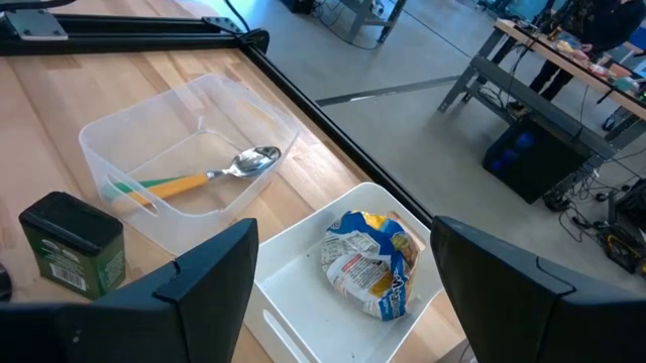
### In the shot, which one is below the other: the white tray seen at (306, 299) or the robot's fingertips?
The white tray seen at (306, 299) appears below the robot's fingertips in the shot.

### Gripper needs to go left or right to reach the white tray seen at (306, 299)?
Left, judging by the image.

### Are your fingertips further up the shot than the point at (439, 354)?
Yes.

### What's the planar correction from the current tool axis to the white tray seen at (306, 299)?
Move 2.7 cm left and 18.0 cm down.

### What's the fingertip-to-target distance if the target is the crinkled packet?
approx 21.4 cm

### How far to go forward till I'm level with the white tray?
17.8 cm or so.

